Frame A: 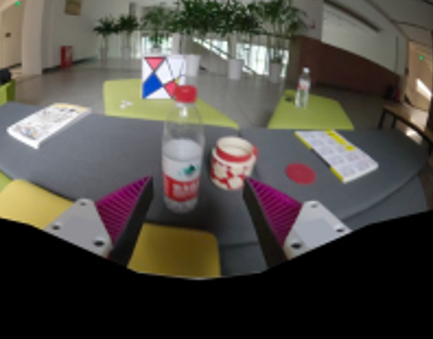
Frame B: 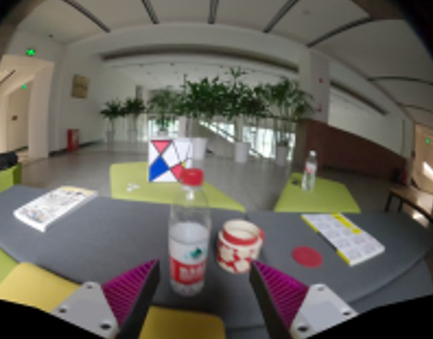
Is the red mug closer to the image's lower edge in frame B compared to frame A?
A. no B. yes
B.
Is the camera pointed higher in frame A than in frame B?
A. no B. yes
A.
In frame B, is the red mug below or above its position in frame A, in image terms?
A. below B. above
A.
